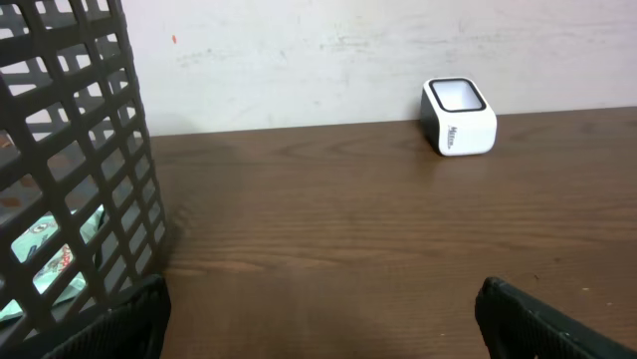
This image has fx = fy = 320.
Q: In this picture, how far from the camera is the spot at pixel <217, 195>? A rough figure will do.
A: Close to 0.43 m.
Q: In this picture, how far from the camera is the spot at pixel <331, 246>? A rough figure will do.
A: Close to 0.34 m.
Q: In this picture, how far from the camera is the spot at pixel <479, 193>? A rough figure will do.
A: Close to 0.41 m.
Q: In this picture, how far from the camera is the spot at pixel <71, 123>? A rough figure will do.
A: Close to 0.18 m.
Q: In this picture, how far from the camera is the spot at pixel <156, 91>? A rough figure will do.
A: Close to 0.56 m.
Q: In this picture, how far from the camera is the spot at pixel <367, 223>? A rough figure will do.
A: Close to 0.37 m.
